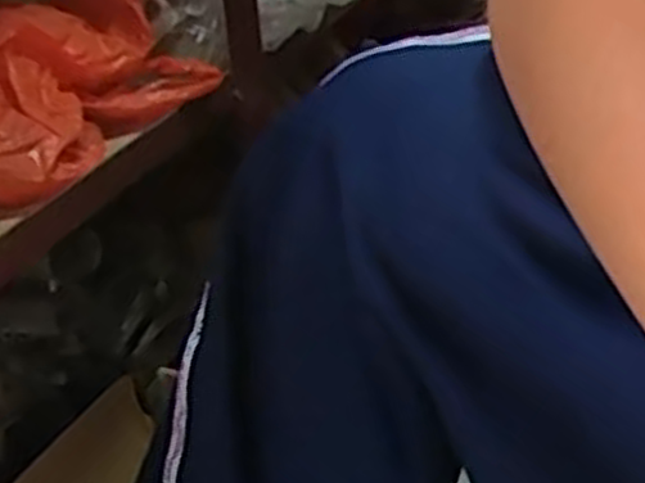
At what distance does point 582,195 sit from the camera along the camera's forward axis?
0.298m

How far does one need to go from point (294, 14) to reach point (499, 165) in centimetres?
58.9

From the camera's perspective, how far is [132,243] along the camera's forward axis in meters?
0.856

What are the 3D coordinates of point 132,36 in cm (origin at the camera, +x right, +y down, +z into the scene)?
(-14.4, -15.5, 75.4)

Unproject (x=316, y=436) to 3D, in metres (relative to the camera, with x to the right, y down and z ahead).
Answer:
(-0.002, 0.079, 0.397)

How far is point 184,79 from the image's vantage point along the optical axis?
30.32 inches

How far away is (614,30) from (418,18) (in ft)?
4.230

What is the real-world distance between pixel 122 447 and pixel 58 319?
143 mm

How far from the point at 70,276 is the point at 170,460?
1.113 ft

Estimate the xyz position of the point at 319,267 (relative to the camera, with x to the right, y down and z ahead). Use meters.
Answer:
(-0.001, 0.010, 0.365)

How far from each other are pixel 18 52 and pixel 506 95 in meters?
0.437

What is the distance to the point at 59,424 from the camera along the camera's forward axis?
2.635 feet

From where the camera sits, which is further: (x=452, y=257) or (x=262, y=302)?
(x=262, y=302)

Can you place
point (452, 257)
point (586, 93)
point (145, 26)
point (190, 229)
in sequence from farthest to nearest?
1. point (190, 229)
2. point (145, 26)
3. point (452, 257)
4. point (586, 93)

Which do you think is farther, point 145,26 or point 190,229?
point 190,229

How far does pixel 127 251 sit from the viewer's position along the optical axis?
857 mm

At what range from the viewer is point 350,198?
0.349 metres

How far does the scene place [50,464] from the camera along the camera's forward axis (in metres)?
0.772

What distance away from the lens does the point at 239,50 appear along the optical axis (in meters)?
0.825

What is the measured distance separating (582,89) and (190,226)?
2.180 ft

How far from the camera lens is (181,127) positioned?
30.24 inches

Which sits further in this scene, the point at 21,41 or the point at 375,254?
the point at 21,41

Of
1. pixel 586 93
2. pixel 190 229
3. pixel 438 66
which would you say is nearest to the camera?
pixel 586 93
